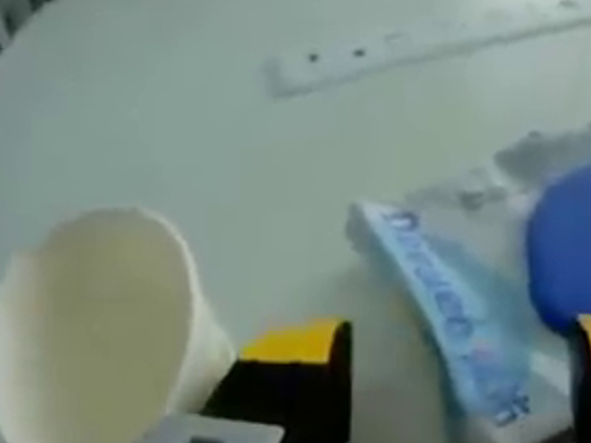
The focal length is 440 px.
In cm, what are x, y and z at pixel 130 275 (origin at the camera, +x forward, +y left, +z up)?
(11.0, 4.4, -1.5)

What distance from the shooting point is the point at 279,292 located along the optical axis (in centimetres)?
18.4

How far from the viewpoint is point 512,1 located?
31.7cm

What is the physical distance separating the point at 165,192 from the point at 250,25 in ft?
0.683

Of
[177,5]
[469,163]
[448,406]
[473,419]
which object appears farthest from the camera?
[177,5]

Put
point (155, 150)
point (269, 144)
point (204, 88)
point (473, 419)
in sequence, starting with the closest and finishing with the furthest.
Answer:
point (473, 419) < point (269, 144) < point (155, 150) < point (204, 88)

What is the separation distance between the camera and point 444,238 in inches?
6.33

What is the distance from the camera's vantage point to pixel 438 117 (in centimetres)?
23.4

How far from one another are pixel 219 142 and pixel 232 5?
0.241 m

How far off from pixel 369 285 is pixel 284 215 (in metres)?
0.058

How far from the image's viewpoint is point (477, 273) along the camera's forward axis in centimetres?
15.1

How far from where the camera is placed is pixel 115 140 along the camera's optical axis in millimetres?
296

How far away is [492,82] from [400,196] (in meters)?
0.112

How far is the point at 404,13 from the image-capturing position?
33.3cm

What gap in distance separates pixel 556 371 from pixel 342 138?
16.4 cm

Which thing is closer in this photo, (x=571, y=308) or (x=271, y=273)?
(x=571, y=308)

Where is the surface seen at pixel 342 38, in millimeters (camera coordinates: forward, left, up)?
(322, -32, 141)

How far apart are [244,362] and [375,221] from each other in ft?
0.253

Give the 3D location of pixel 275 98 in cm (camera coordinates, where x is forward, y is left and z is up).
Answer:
(28.2, 1.5, 7.8)

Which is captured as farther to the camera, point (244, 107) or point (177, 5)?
point (177, 5)

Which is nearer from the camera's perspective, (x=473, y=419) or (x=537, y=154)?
(x=473, y=419)

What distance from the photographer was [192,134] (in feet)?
0.909

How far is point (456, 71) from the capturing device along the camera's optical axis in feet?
0.851
